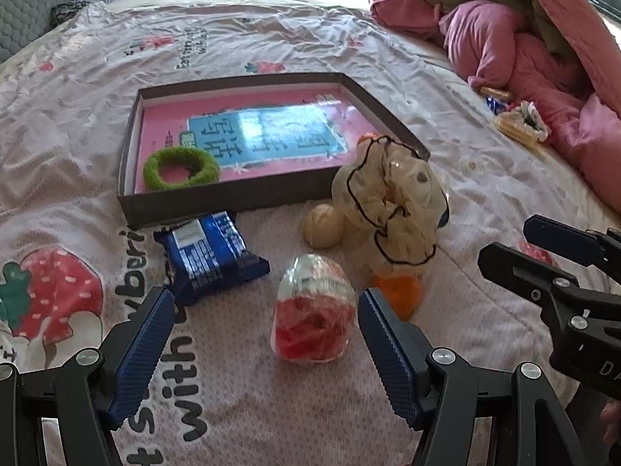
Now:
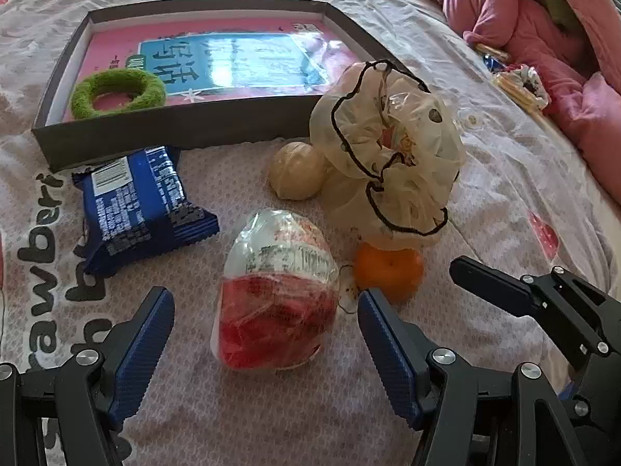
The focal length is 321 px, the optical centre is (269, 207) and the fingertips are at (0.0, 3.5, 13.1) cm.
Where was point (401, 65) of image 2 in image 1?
[405, 129]
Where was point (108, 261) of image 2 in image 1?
[191, 293]
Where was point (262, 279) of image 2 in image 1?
[303, 298]
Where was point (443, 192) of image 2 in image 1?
[432, 233]
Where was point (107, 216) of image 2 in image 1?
[190, 262]
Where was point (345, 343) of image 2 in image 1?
[360, 345]
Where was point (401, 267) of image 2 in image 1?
[402, 290]
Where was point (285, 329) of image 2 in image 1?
[319, 330]
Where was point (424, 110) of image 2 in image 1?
[415, 173]
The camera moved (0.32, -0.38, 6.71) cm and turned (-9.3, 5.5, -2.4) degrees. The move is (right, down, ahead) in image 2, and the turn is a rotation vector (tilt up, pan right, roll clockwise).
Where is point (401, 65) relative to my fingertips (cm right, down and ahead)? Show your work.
Same point in image 1: (405, 129)
Lens distortion: too large to triangulate
Estimated depth ≈ 26.5 cm
Right of the camera ≈ 12.5 cm
Down from the camera ≈ -13.5 cm
Offset = (right, down, depth) − fingertips = (12.5, -13.5, 26.5) − (0.0, 3.5, 13.1) = (12.5, -17.0, 13.4) cm
If I closed now, would that point be between the fingertips? no
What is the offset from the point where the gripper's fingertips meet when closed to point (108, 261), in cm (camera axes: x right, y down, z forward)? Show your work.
Same point in image 1: (191, 293)
Lens distortion: too large to triangulate
Estimated depth ≈ 13.4 cm
Right of the camera ≈ -7.4 cm
Down from the camera ≈ 2.5 cm
Offset = (right, down, depth) − fingertips = (-7.4, 2.5, 13.4) − (0.0, 3.5, 13.1) = (-7.4, -1.0, 0.3) cm
If I closed now, would that point be between the fingertips? no
